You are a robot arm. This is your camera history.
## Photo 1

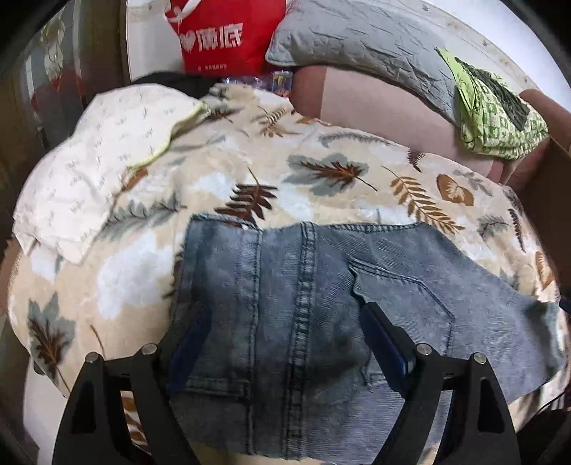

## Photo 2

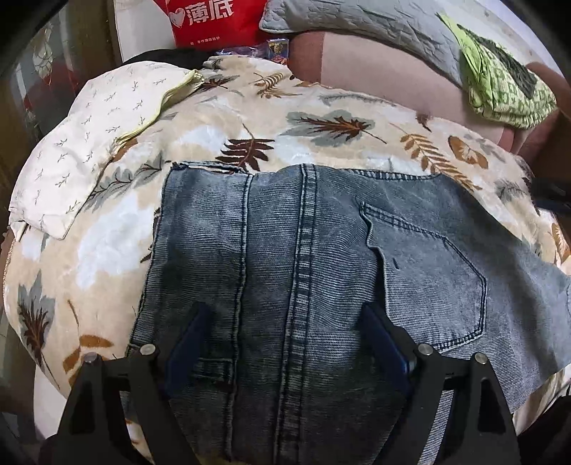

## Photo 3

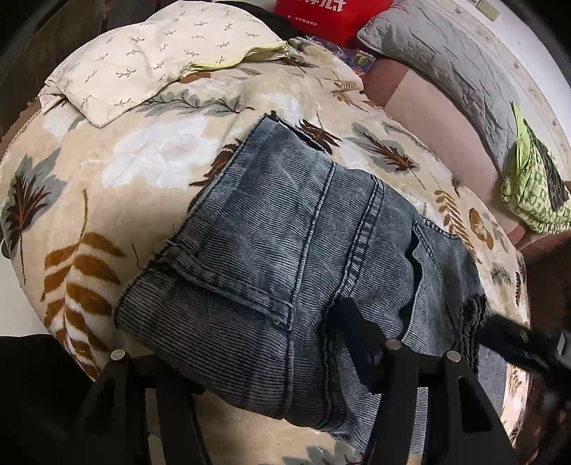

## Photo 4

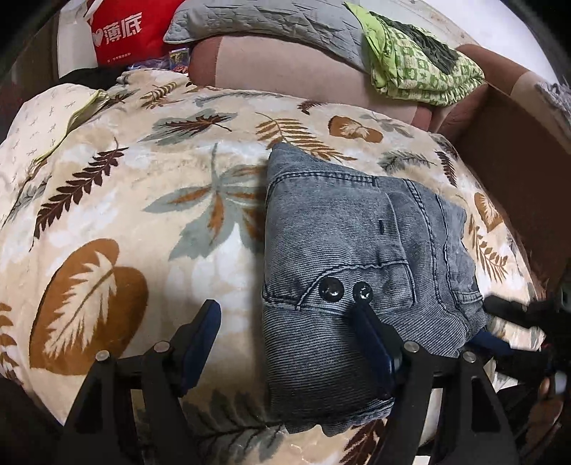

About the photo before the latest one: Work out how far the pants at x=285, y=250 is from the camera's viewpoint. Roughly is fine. 12 centimeters
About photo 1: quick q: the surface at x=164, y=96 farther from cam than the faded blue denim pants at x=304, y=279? Yes
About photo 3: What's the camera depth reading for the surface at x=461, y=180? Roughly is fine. 49 centimeters
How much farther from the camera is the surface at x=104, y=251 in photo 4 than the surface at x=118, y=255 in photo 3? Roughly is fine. 4 centimeters
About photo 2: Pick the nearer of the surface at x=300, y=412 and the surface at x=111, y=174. The surface at x=300, y=412
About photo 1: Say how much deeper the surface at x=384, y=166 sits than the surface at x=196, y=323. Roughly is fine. 29 centimeters
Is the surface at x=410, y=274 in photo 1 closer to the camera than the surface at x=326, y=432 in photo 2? No
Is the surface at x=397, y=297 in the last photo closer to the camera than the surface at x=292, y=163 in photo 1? Yes
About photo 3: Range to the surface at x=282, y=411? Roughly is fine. 7 centimeters
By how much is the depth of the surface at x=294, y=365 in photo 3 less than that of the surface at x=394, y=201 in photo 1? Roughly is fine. 22 centimeters
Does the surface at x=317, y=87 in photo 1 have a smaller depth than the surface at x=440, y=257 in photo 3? No
